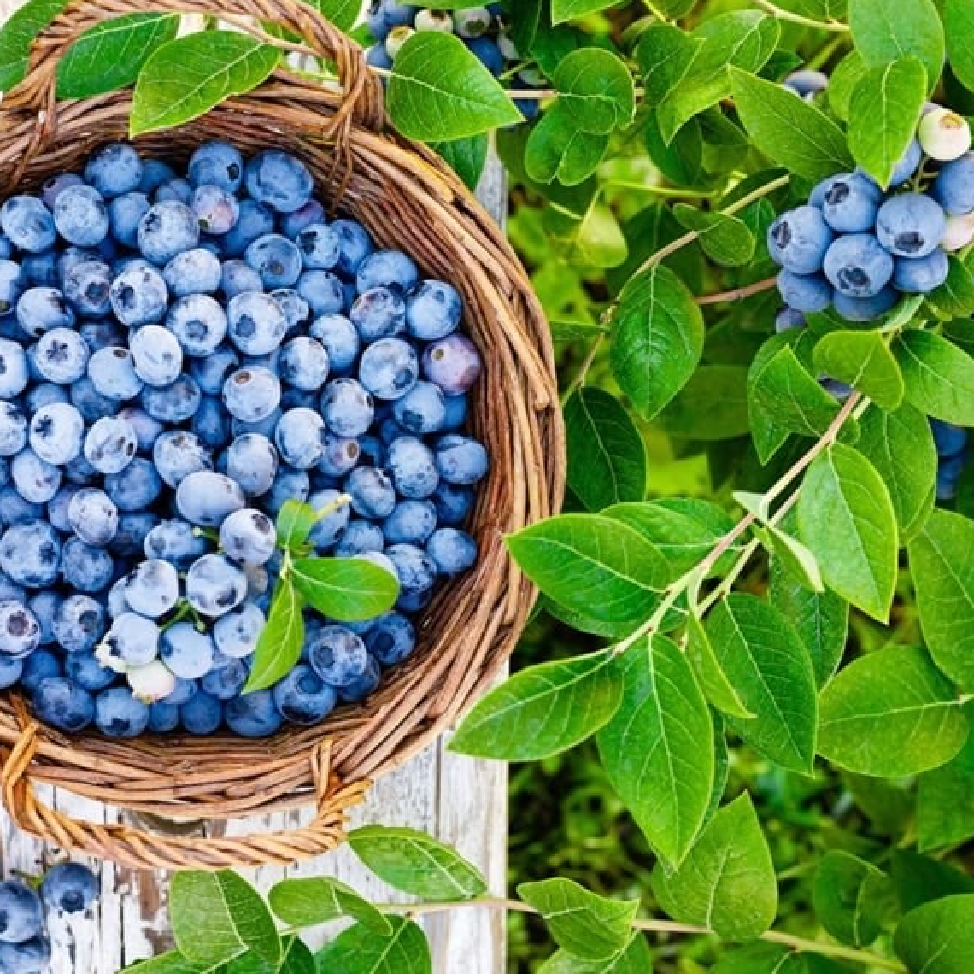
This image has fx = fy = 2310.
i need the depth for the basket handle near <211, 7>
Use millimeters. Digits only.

591

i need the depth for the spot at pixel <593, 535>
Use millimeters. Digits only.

545

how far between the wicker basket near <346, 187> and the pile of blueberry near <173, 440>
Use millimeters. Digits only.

91

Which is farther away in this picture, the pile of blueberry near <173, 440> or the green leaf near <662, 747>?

pile of blueberry

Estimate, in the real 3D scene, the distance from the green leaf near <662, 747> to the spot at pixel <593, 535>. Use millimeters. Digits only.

52

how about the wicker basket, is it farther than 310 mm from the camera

Yes

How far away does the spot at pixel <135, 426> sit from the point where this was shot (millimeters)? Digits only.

631

